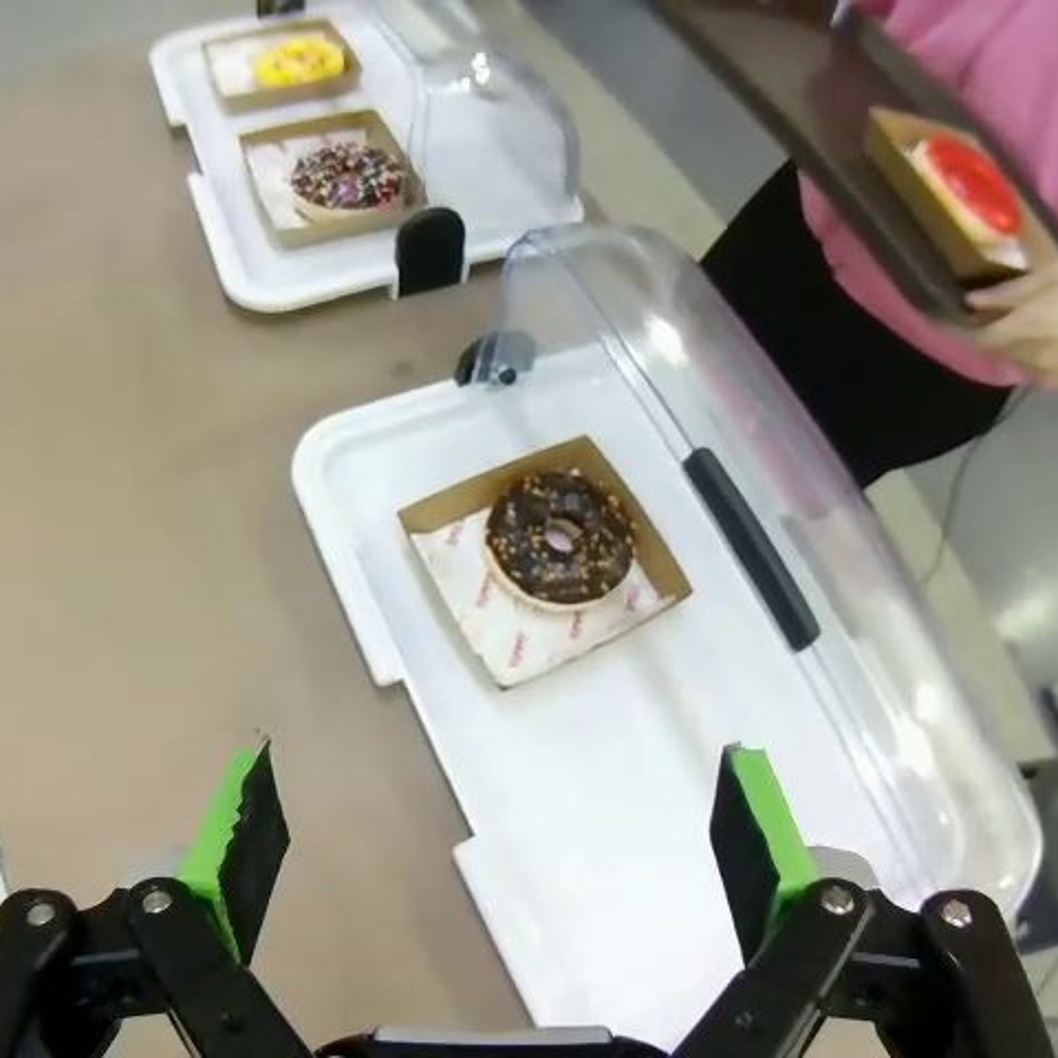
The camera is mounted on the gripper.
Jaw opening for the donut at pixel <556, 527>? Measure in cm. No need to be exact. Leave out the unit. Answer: 9
